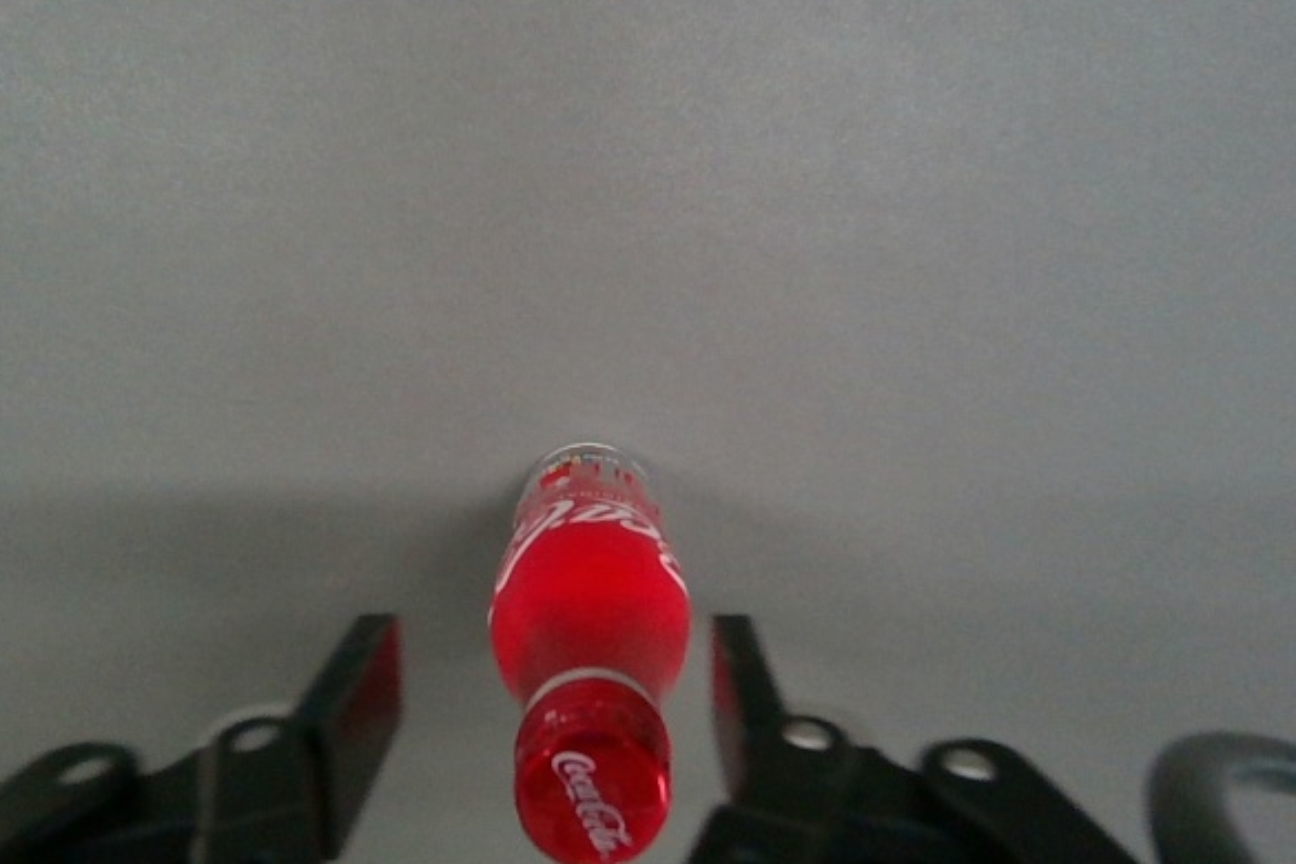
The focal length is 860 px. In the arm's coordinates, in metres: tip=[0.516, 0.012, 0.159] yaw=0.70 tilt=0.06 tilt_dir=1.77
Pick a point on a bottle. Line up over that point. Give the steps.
Bottle: pixel (588, 594)
Spot straight below the gripper: (550, 585)
Error right in the image ~ 0.008 m
Error up in the image ~ -0.001 m
Image right, in the arm's axes = (cos(yaw), sin(yaw)) = (cos(0.70), sin(0.70)) = (0.765, 0.644)
Image up, in the arm's axes = (-sin(yaw), cos(yaw)) = (-0.644, 0.765)
Move = error right * image right + error up * image up = 0.008 * (0.765, 0.644) + (-0.001) * (-0.644, 0.765) = (0.007, 0.004) m
Goal = tip + move = (0.516, 0.012) + (0.007, 0.004) = (0.523, 0.016) m
Length of the move = sqrt(0.007**2 + 0.004**2) = 0.008 m
Already lined up (within 0.02 m)? 0.008 < 0.02, so yes
